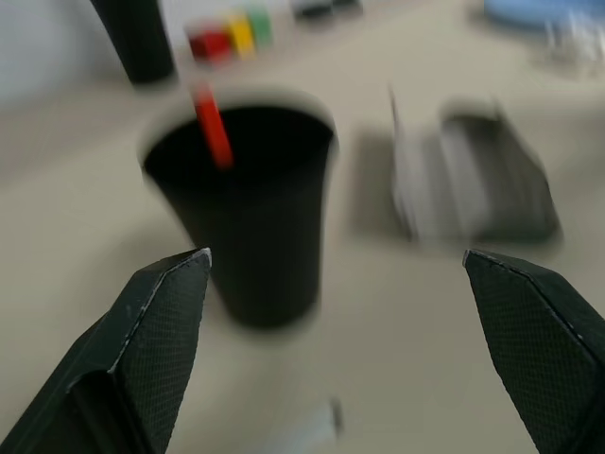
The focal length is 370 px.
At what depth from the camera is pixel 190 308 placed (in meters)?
0.087

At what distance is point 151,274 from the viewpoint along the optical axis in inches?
2.96

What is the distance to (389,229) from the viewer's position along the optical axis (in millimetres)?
261

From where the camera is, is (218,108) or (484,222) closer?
(218,108)

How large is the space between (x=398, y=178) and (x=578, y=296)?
23.8 centimetres

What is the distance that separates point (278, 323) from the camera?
205 millimetres

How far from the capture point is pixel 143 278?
74 mm

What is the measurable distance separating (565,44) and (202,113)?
46.8 centimetres

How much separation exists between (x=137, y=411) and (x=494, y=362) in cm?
7.7

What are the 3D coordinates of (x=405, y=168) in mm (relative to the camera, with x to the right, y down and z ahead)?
(83, -50, 308)

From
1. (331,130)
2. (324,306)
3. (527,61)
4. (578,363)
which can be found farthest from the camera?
(527,61)

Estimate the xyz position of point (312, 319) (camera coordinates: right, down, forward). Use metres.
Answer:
(0.005, 0.052, 0.218)

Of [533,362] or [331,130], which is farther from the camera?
[331,130]

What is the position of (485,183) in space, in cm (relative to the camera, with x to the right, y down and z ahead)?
(13.9, -3.5, 28.7)

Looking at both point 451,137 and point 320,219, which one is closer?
point 320,219

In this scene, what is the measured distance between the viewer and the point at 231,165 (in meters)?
0.182

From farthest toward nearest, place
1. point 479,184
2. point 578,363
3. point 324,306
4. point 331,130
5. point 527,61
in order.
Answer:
point 527,61 → point 479,184 → point 324,306 → point 331,130 → point 578,363

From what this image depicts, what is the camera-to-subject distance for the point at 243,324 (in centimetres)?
21.0

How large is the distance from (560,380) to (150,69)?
507 millimetres

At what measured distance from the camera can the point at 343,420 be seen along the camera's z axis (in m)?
0.175

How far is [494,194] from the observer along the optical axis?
0.908 ft

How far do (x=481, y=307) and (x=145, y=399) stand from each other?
0.080 m
